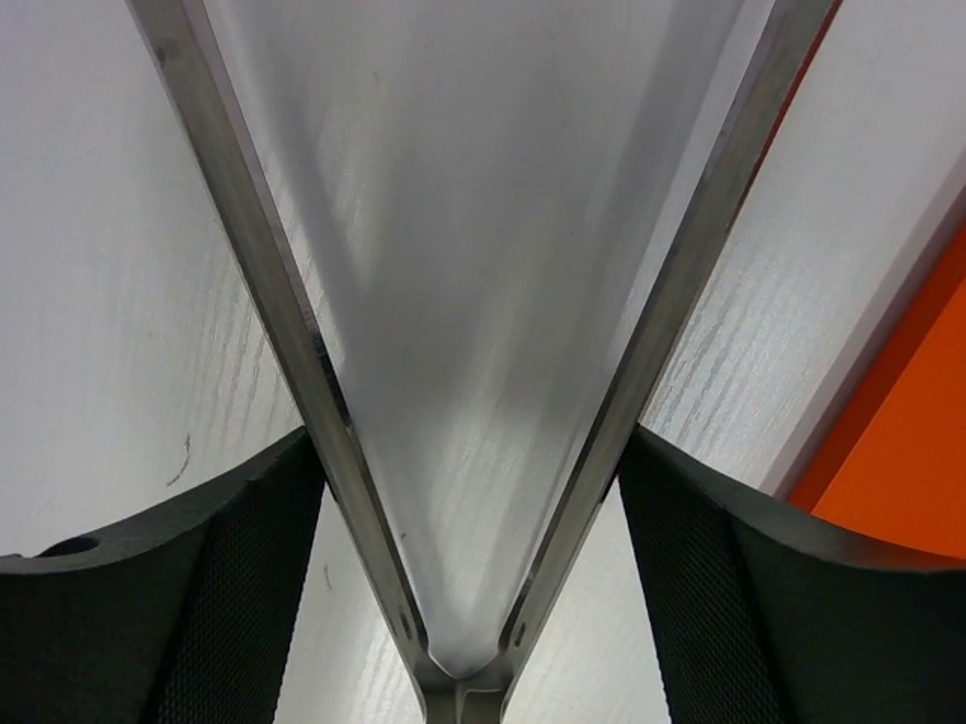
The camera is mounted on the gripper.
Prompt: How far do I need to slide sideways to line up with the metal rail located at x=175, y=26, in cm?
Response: Roughly 5.7 cm left.

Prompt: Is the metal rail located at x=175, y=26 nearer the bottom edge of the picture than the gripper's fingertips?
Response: No.

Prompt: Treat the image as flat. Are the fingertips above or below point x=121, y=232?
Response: In the image, the fingertips are below point x=121, y=232.

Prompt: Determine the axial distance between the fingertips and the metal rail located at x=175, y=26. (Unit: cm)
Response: Something like 4.4 cm.

